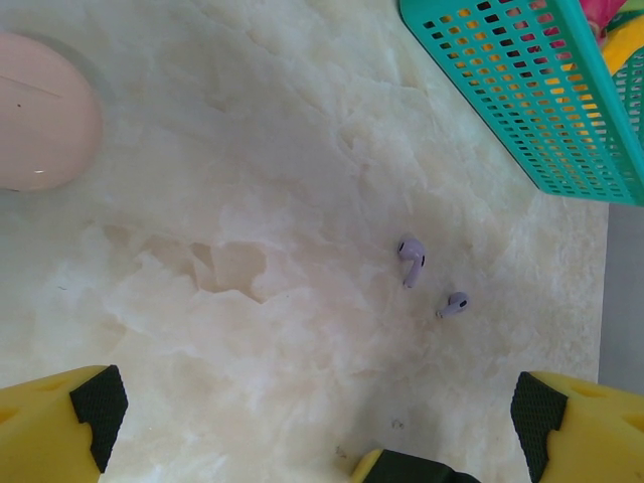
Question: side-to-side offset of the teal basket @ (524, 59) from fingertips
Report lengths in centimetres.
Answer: 13.6 right

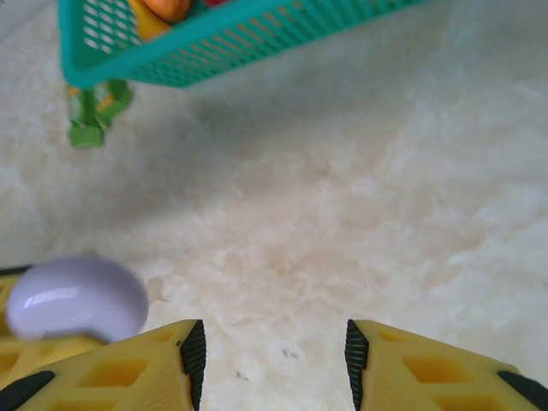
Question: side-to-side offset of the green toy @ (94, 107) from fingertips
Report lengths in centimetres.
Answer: 21.8 left

